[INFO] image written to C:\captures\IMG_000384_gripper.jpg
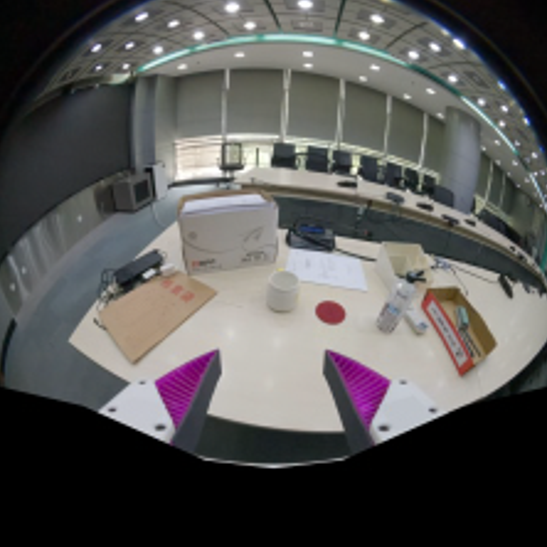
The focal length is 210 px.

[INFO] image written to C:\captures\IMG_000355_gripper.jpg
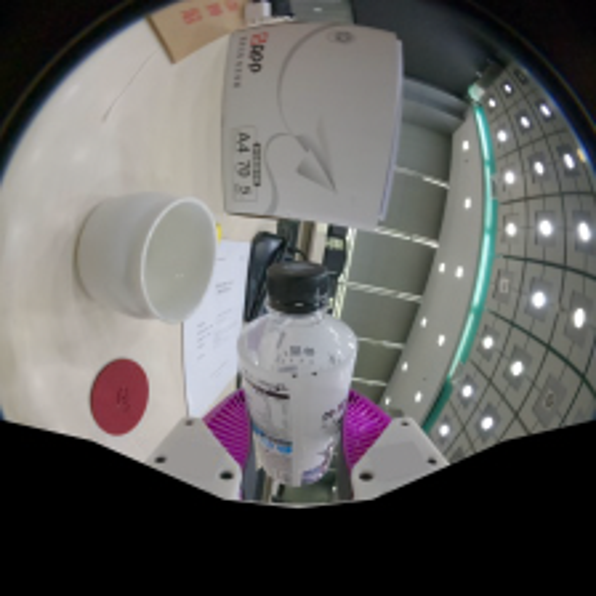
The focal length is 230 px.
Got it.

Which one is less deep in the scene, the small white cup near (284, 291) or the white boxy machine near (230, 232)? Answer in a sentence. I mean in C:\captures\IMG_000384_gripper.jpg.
Between the small white cup near (284, 291) and the white boxy machine near (230, 232), the one closer to the camera is the small white cup.
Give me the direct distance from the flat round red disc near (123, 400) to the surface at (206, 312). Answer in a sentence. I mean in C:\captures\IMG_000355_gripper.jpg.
A string stretched from the flat round red disc near (123, 400) to the surface at (206, 312) would measure 188 millimetres.
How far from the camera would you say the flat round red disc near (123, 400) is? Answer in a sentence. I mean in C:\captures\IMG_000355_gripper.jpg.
The distance from the camera to the flat round red disc near (123, 400) comes out to 165 millimetres.
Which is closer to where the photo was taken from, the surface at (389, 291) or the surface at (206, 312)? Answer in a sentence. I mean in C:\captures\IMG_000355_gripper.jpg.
Measured from the camera, the closer of the surface at (389, 291) and the surface at (206, 312) is the surface at (206, 312).
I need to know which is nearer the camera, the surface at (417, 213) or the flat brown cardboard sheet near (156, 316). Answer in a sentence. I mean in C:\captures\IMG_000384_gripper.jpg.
In the comparison between the surface at (417, 213) and the flat brown cardboard sheet near (156, 316), the closer to the camera is the flat brown cardboard sheet near (156, 316).
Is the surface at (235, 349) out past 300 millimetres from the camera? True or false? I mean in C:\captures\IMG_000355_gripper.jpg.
True
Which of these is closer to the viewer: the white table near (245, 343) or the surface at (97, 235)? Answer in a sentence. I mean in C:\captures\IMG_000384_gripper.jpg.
Of the white table near (245, 343) and the surface at (97, 235), nearest the camera position is the white table near (245, 343).
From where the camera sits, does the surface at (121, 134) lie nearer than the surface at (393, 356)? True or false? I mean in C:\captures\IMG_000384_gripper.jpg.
False
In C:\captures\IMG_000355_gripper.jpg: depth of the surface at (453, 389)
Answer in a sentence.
The distance from the camera to the surface at (453, 389) is 2618 millimetres.
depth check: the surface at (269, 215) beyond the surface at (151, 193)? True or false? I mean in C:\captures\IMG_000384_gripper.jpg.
False
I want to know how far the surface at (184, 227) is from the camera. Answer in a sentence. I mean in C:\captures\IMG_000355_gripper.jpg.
Seen from the camera, the surface at (184, 227) lies at a depth of 152 millimetres.
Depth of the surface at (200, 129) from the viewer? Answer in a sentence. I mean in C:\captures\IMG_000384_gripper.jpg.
Judging by eye, the surface at (200, 129) is 4005 millimetres from the camera.
